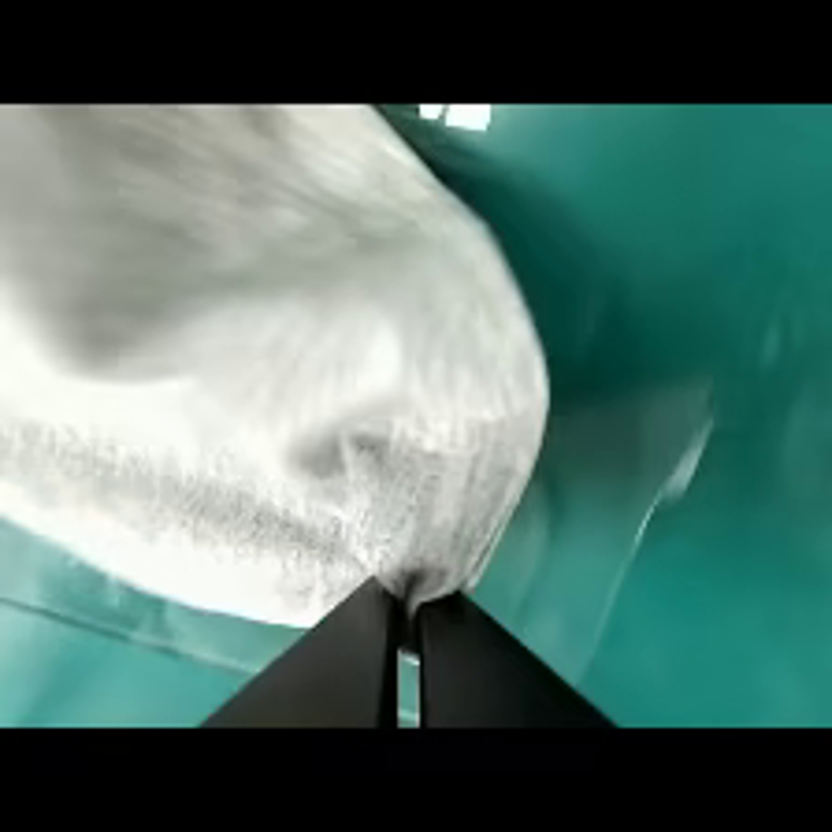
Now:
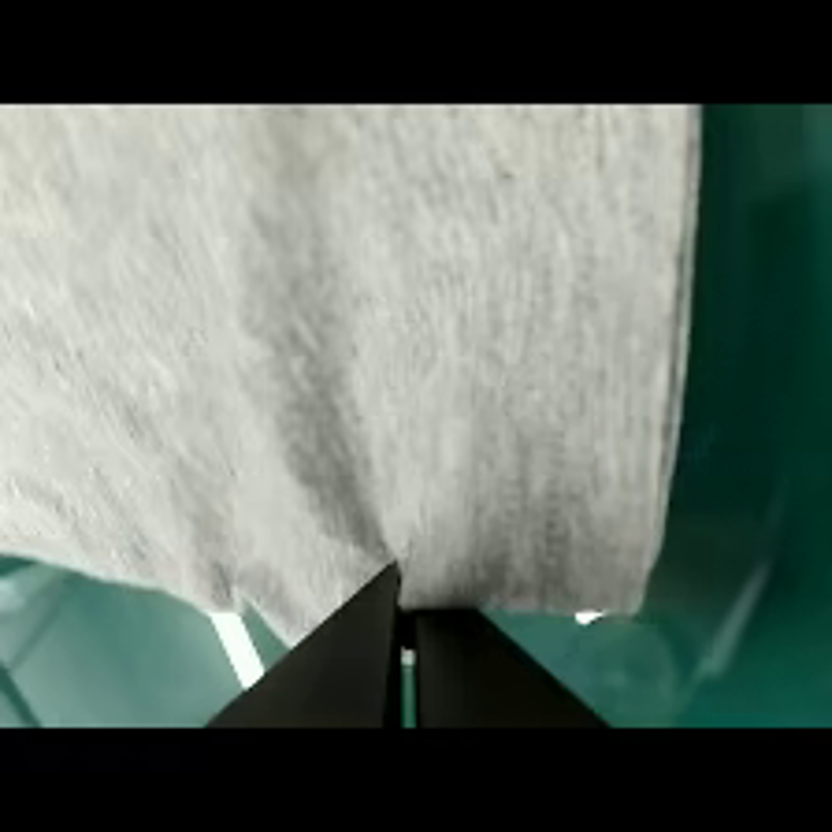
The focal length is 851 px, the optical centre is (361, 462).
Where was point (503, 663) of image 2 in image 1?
on the gripper
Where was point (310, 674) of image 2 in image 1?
on the gripper
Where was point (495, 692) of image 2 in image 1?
on the gripper
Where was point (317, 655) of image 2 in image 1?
on the gripper
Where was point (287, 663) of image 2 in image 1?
on the gripper
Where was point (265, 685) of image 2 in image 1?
on the gripper
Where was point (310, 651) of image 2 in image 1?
on the gripper
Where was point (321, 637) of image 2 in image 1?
on the gripper
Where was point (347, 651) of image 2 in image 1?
on the gripper
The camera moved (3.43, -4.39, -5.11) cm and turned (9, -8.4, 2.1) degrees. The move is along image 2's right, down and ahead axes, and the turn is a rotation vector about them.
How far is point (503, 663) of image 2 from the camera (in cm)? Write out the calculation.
Match in image 1: it moves with the camera, so can't triangulate
Estimated depth ≈ 12.4 cm
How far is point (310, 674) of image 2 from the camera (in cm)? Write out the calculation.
Match in image 1: it moves with the camera, so can't triangulate
Estimated depth ≈ 11.8 cm
